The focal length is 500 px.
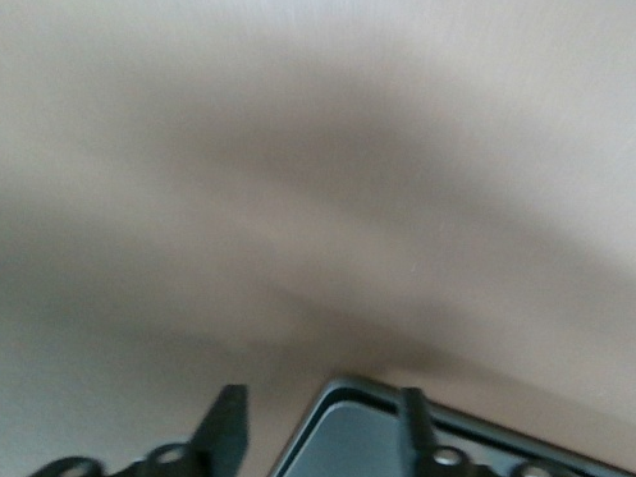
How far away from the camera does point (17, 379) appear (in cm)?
19.5

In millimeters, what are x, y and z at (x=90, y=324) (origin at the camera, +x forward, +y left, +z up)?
(186, 82, -31)

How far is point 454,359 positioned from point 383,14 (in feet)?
0.432

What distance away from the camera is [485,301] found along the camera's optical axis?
18.6cm

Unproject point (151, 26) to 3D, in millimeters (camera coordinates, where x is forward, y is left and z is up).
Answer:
(145, 48, 62)

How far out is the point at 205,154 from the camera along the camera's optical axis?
0.161 m

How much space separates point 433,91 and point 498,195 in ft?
0.143

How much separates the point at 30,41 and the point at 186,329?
0.345 feet

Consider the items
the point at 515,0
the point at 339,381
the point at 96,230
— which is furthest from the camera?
the point at 339,381

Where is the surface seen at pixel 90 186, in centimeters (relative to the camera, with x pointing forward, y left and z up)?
(16.5, 7.3, 1.7)

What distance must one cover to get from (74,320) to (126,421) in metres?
0.049

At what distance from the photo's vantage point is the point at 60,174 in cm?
16.3

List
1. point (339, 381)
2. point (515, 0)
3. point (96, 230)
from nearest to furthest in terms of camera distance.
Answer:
point (515, 0)
point (96, 230)
point (339, 381)

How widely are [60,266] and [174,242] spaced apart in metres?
0.040

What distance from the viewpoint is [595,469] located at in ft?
0.724

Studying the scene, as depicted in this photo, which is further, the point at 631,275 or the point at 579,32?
the point at 631,275

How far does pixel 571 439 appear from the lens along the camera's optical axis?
216 mm

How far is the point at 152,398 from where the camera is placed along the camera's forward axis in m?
0.201

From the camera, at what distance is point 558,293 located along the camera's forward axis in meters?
0.185

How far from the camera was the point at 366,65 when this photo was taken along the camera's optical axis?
0.150m

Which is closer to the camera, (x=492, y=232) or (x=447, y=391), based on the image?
(x=492, y=232)

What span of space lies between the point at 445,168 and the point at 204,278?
0.093 m

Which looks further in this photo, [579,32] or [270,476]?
[270,476]
